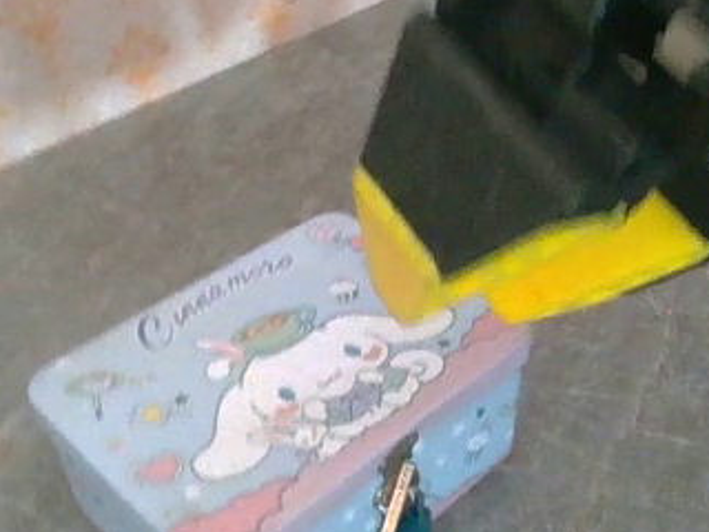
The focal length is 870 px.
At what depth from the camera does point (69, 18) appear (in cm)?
64.3

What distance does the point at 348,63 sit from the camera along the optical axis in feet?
2.490

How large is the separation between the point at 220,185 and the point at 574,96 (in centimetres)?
45.6

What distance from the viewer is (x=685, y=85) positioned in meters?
0.174

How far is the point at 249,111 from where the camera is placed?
2.269 feet

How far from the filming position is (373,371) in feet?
1.115

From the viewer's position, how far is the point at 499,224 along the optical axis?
0.175m

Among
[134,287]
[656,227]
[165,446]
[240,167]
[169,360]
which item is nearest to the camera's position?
[656,227]

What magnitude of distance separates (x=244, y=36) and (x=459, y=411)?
0.515 m

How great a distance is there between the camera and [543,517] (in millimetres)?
369

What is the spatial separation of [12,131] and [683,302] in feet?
1.559

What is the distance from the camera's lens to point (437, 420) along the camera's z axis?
0.328 metres

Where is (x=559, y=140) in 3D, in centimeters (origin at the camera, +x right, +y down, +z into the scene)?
(4.0, -2.4, 17.2)

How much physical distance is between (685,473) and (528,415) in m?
0.075

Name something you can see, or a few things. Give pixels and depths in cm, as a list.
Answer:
- pale-blue cartoon tin (286, 389): 33.5 cm

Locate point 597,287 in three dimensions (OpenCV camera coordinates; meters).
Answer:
(0.066, 0.006, 0.239)

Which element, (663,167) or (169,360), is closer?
(663,167)

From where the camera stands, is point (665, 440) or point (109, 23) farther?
point (109, 23)
